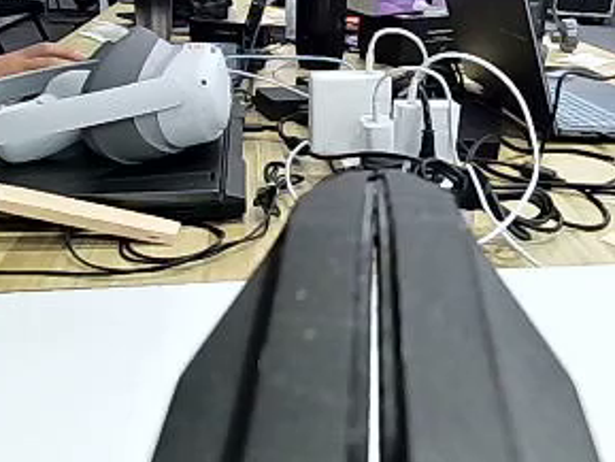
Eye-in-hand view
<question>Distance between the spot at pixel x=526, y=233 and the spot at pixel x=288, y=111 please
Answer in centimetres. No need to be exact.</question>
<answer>39 cm</answer>
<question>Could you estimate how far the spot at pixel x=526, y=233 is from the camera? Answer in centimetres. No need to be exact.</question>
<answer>51 cm</answer>
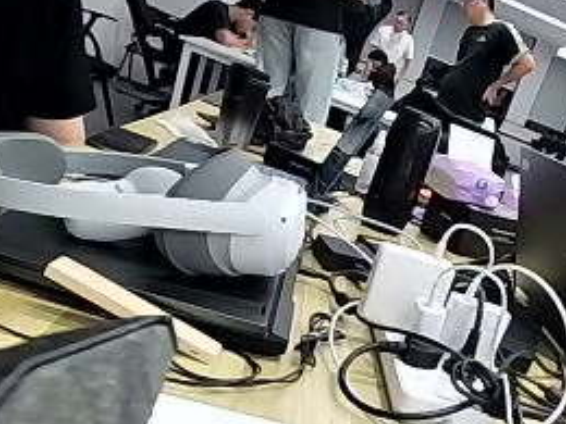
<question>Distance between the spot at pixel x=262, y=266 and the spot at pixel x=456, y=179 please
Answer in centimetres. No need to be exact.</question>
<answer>67 cm</answer>
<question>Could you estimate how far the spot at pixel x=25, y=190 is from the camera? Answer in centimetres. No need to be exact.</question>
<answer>57 cm</answer>
